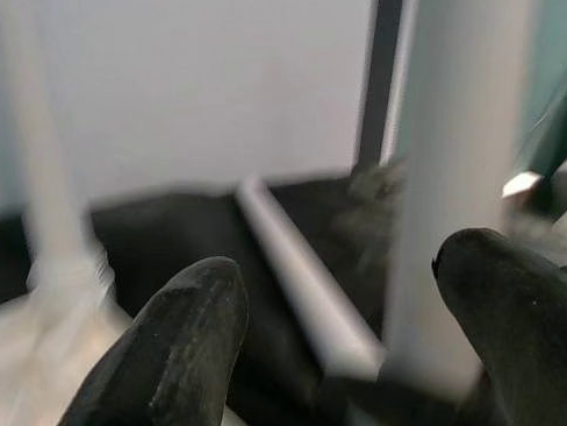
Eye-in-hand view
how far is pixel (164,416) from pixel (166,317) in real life 0.015 m
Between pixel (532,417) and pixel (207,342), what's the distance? 0.050 m
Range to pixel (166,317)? 0.071 m
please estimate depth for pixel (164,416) 0.060 m
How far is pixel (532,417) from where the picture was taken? 0.068 m
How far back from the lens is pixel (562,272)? 0.073 m
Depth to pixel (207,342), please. 0.072 m
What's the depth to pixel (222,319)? 0.080 m
